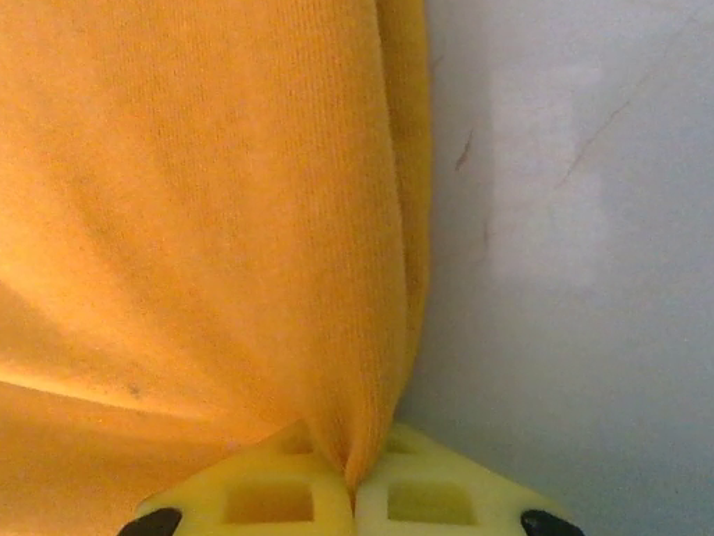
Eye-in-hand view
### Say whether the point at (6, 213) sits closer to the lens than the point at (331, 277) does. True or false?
False.

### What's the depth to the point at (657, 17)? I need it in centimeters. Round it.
7

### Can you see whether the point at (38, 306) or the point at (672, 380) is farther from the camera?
point at (38, 306)

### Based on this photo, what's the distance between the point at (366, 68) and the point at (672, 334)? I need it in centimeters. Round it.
5

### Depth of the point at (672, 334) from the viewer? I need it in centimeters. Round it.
7

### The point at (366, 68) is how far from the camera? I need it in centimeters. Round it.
7

